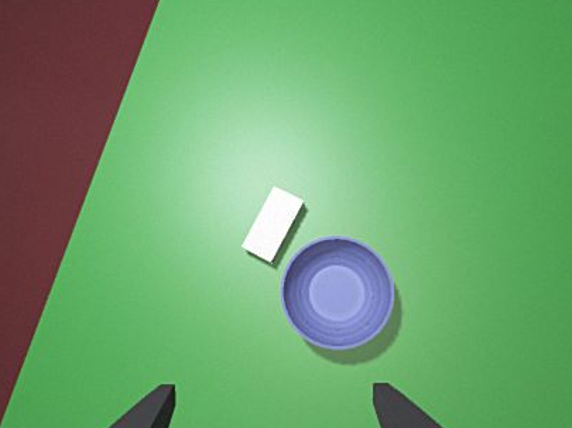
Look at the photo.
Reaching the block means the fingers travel 0.0 cm left, 0.7 cm up and 29.6 cm forward.
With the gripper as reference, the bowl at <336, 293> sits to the right.
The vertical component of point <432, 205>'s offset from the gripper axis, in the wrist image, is 2.9 cm up.
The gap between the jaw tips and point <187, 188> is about 36.5 cm.
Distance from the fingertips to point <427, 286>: 31.1 cm.
